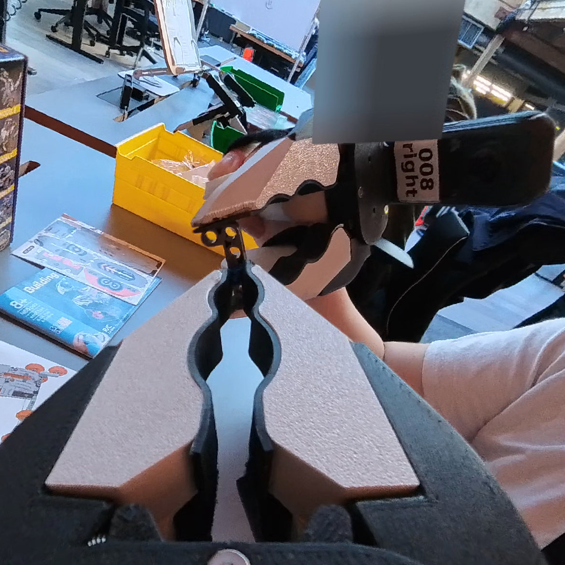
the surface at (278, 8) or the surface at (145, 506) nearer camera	The surface at (145, 506)
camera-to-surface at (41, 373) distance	35.1 cm
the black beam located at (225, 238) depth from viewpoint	15.1 cm
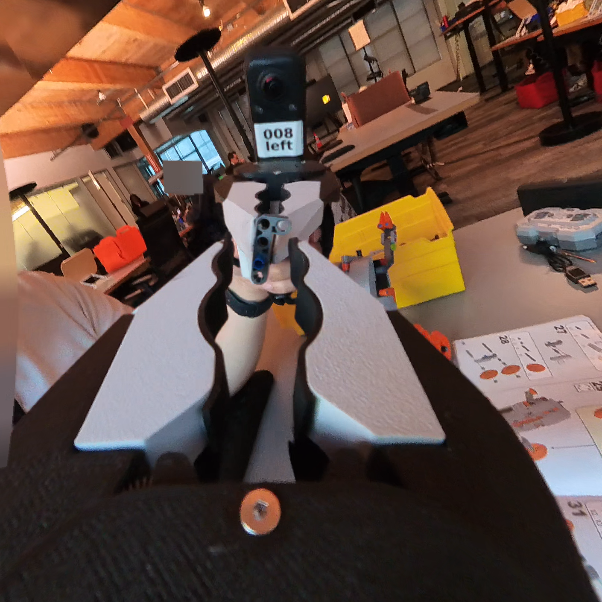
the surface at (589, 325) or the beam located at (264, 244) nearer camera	The beam located at (264, 244)
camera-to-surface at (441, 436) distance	7.0 cm
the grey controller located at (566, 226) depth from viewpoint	47.7 cm
